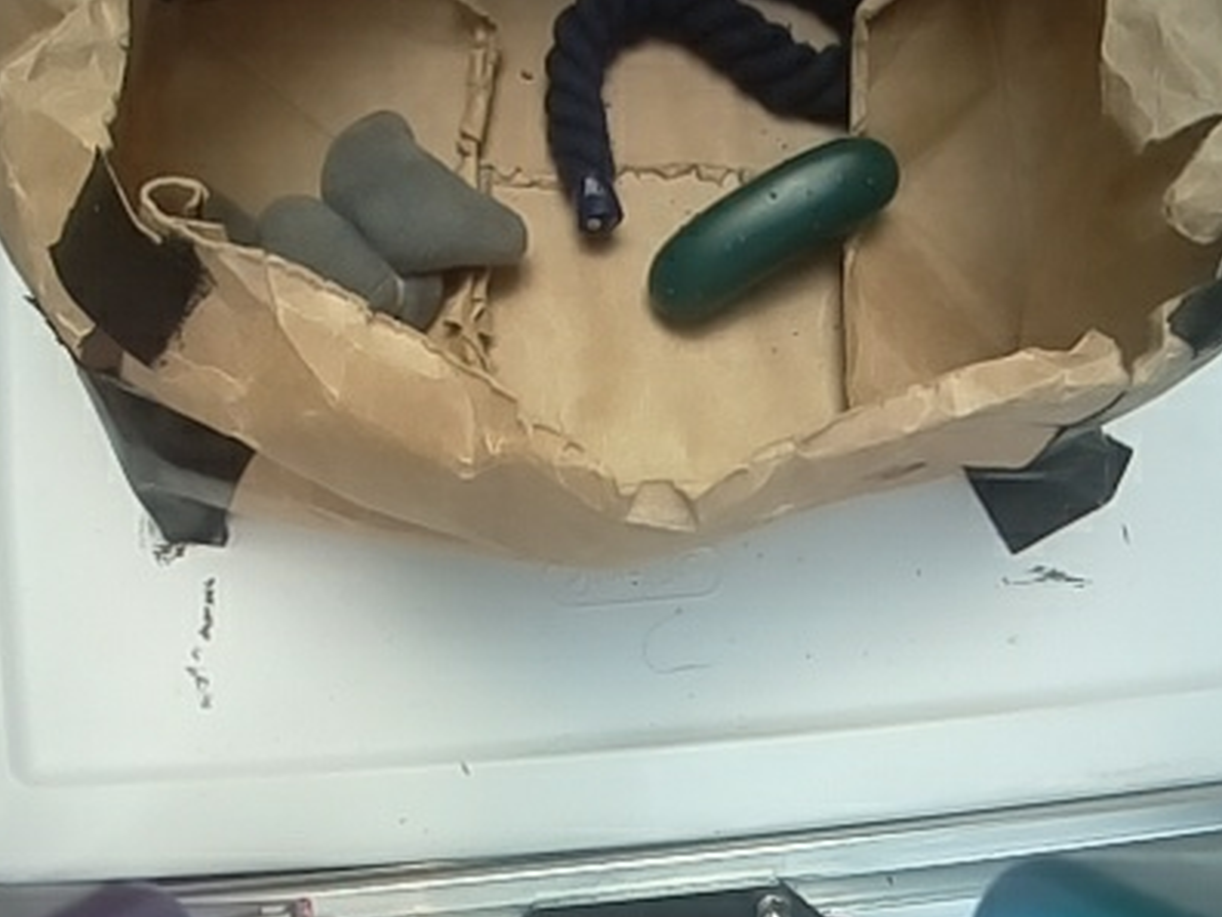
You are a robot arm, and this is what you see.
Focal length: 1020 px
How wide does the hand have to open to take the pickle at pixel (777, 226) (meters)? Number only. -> 0.027
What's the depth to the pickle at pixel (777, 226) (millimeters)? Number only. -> 264
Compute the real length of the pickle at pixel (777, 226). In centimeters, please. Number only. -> 7.4
